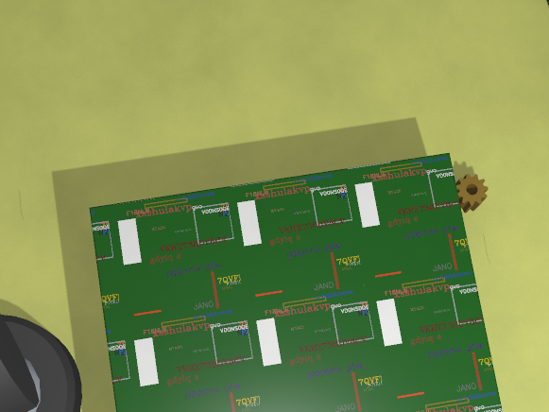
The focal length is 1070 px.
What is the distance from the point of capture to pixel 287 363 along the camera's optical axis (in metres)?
0.609

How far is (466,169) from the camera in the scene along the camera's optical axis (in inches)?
27.41

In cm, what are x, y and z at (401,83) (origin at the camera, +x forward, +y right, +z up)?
(70.8, 8.4, 8.1)

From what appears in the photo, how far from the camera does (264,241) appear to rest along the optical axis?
2.049 ft

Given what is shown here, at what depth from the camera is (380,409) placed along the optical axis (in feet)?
1.984

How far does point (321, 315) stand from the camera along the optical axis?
0.616m

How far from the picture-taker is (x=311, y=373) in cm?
60.8

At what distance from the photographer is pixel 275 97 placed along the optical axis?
0.703 m

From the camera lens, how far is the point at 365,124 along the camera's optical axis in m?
0.701

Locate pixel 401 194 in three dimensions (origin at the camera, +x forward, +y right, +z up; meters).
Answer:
(0.633, 0.075, 0.007)

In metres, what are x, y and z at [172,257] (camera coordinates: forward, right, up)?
(0.621, -0.059, -0.030)

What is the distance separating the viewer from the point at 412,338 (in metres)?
0.614
